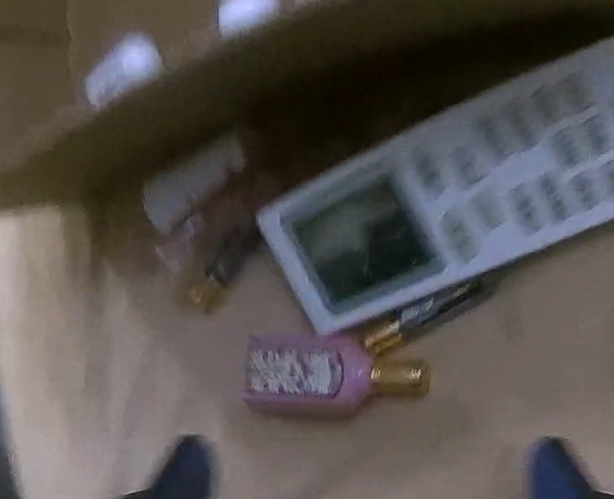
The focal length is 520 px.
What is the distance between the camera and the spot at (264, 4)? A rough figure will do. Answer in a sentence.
Looking through the camera, the spot at (264, 4) is about 7 inches away.
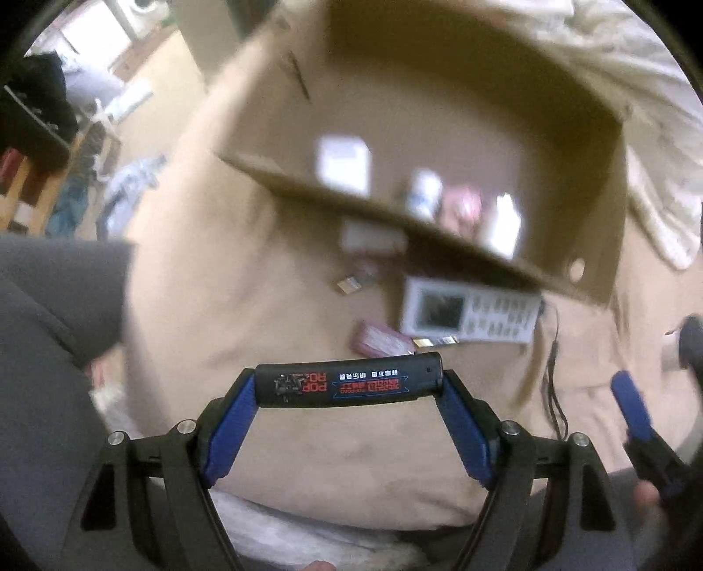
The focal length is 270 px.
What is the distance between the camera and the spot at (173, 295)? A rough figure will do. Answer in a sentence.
Looking through the camera, the spot at (173, 295) is about 8 inches away.
